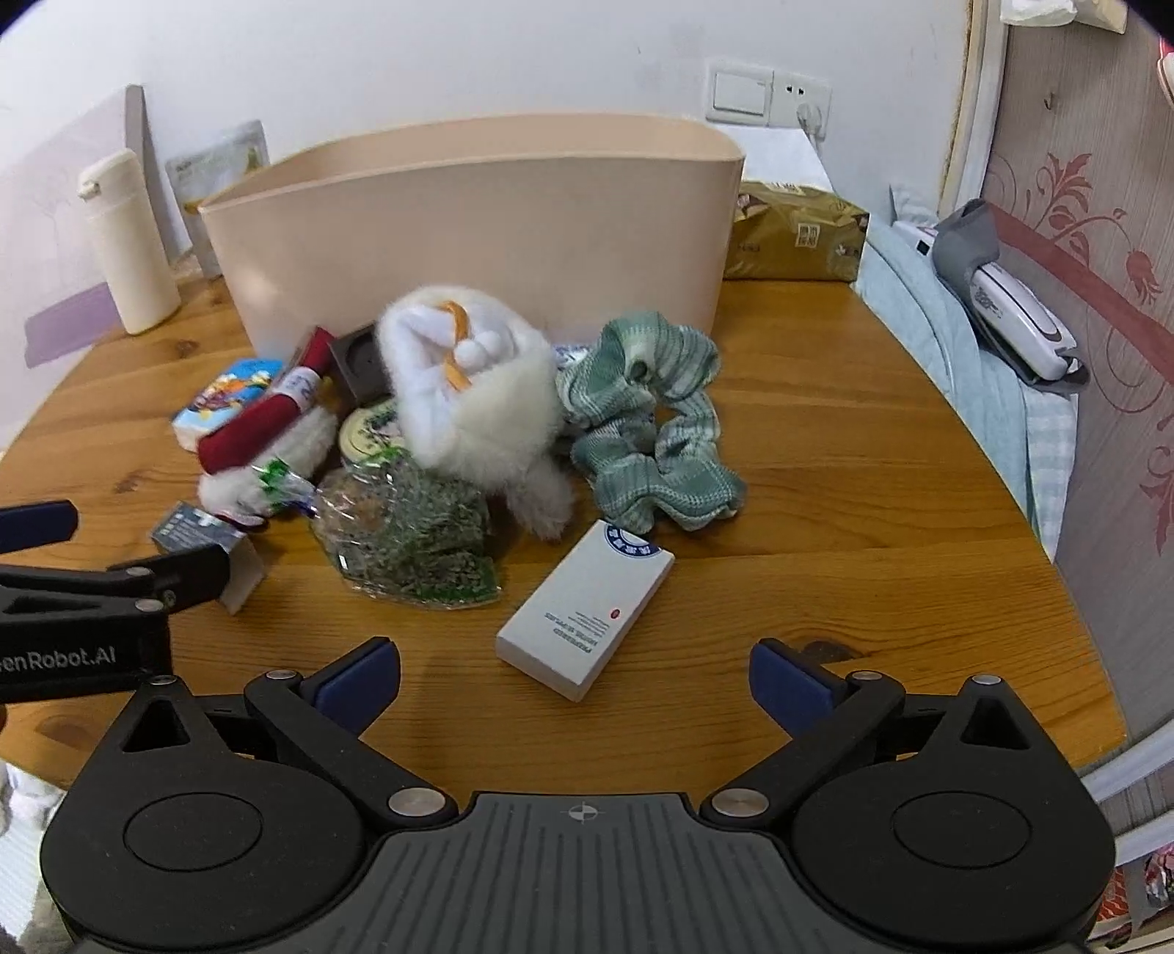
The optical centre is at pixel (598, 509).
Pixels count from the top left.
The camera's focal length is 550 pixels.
1. With the camera at the origin and axes x right, y down, z forward, what are the coordinates of the green scrunchie in meters?
(0.027, -0.039, 0.210)
